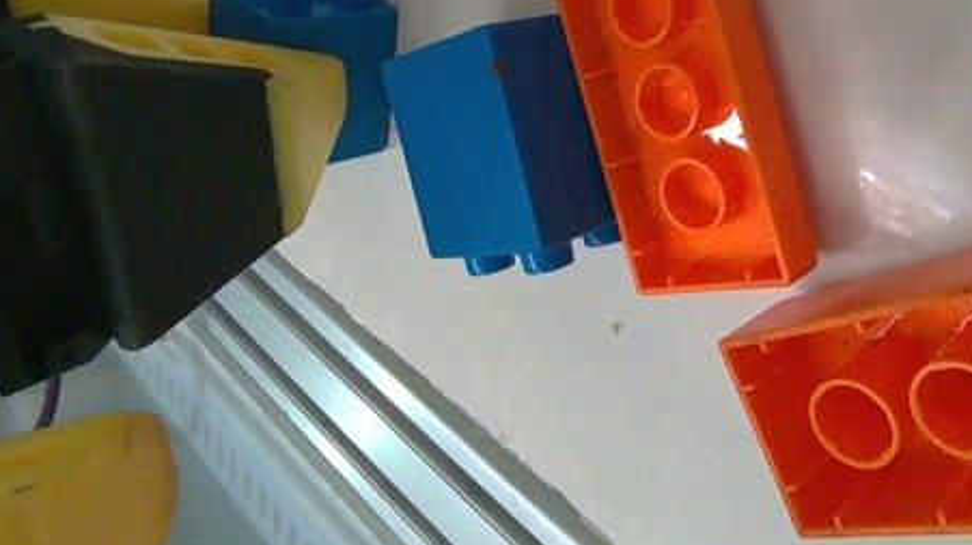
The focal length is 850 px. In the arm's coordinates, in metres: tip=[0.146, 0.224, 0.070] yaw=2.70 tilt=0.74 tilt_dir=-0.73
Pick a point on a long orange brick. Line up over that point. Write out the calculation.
Long orange brick: pixel (682, 91)
Where the gripper would land: (776, 330)
Gap right in the image ≈ -0.026 m
Gap up in the image ≈ 0.030 m
Image right, in the arm's axes = (cos(yaw), sin(yaw)) = (cos(2.70), sin(2.70)) = (-0.904, 0.427)
Image up, in the arm's axes = (-sin(yaw), cos(yaw)) = (-0.427, -0.904)
Move = gap right × image right + gap up × image up = -0.026 × (-0.904, 0.427) + 0.030 × (-0.427, -0.904) = (0.011, -0.038) m
Goal = tip + move = (0.146, 0.224) + (0.011, -0.038) = (0.157, 0.186) m
Length of the move = √(0.011² + (-0.038)²) = 0.040 m
Lined up before the move (within 0.02 m)? 0.040 ≥ 0.02, so no
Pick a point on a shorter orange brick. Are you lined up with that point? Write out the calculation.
Shorter orange brick: pixel (929, 393)
Where the gripper would land: (776, 330)
Gap right in the image ≈ 0.022 m
Gap up in the image ≈ -0.002 m
Image right, in the arm's axes = (cos(yaw), sin(yaw)) = (cos(2.70), sin(2.70)) = (-0.904, 0.427)
Image up, in the arm's axes = (-sin(yaw), cos(yaw)) = (-0.427, -0.904)
Move = gap right × image right + gap up × image up = 0.022 × (-0.904, 0.427) + (-0.002) × (-0.427, -0.904) = (-0.019, 0.011) m
Goal = tip + move = (0.146, 0.224) + (-0.019, 0.011) = (0.127, 0.235) m
Length of the move = √((-0.019)² + 0.011²) = 0.022 m
Lined up (within 0.02 m)? 0.022 ≥ 0.02, so no
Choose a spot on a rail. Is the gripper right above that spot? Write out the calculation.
Rail: pixel (434, 479)
Where the gripper would land: (776, 330)
Gap right in the image ≈ -0.114 m
Gap up in the image ≈ -0.095 m
Image right, in the arm's axes = (cos(yaw), sin(yaw)) = (cos(2.70), sin(2.70)) = (-0.904, 0.427)
Image up, in the arm's axes = (-sin(yaw), cos(yaw)) = (-0.427, -0.904)
Move = gap right × image right + gap up × image up = -0.114 × (-0.904, 0.427) + (-0.095) × (-0.427, -0.904) = (0.144, 0.037) m
Goal = tip + move = (0.146, 0.224) + (0.144, 0.037) = (0.290, 0.261) m
Length of the move = √(0.144² + 0.037²) = 0.149 m
Lined up (within 0.02 m)? 0.149 ≥ 0.02, so no
